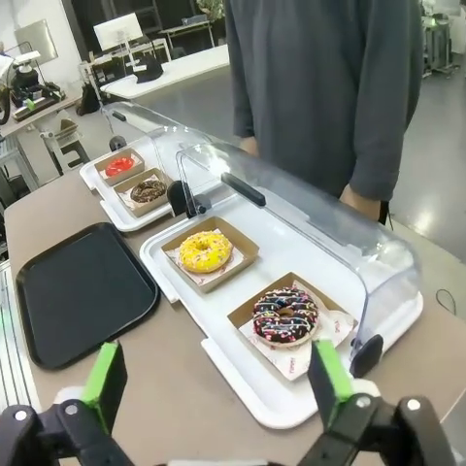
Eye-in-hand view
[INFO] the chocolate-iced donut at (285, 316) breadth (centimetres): 8.8
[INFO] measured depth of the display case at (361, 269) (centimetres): 32.1
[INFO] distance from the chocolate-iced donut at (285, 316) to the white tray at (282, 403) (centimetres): 11.8
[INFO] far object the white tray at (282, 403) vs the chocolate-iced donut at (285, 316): chocolate-iced donut
